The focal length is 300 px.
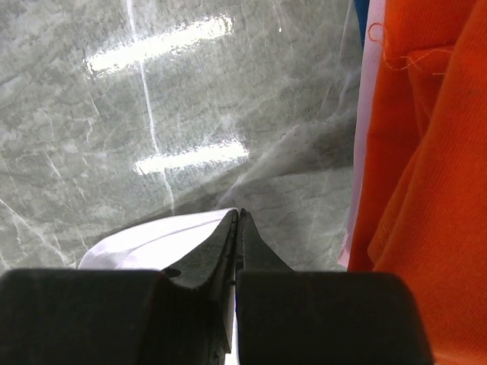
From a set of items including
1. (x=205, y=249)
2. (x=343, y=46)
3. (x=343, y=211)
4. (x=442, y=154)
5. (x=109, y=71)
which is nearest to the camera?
(x=442, y=154)

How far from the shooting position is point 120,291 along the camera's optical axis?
3.3cm

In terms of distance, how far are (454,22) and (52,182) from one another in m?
0.223

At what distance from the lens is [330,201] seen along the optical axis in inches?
6.67

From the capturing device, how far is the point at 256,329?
0.030 m

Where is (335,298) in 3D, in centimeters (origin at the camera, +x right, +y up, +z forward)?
(0.9, -1.3, 3.2)

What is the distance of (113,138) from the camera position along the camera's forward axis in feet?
0.558

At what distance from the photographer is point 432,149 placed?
62 mm

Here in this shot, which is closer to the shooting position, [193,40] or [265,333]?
[265,333]

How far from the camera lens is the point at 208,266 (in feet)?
0.264

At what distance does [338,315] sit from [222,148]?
13.7cm

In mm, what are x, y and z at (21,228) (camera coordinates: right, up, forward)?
(-175, -36, 227)

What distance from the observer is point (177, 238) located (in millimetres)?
204

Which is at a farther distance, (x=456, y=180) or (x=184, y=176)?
(x=184, y=176)

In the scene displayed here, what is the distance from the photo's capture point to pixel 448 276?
70 mm

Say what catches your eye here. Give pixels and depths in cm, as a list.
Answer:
- folded orange-red shirt [426, 190]: 6.5 cm

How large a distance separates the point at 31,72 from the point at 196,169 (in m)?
0.100

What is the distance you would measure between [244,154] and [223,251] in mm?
78
